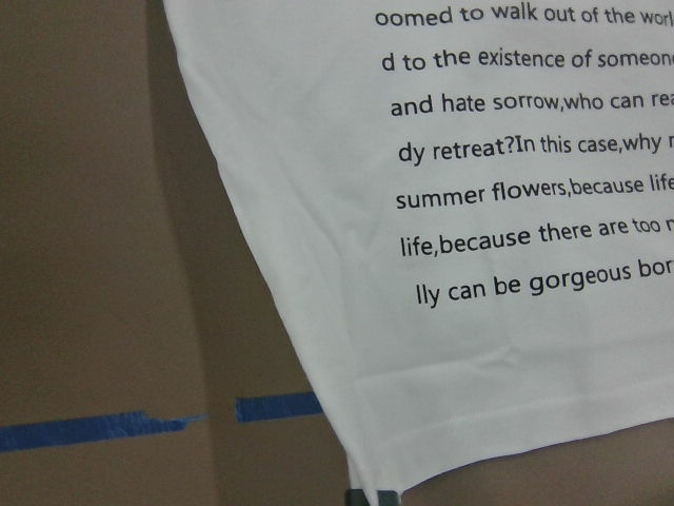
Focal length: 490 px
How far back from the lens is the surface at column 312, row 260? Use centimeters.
21.0 cm
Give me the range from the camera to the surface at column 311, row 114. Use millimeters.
225 mm
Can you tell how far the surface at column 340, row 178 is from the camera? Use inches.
8.8 in
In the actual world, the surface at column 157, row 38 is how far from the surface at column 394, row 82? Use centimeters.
10.9 cm
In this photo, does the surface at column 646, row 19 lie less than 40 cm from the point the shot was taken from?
yep
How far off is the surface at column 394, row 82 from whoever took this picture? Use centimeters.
23.3 cm
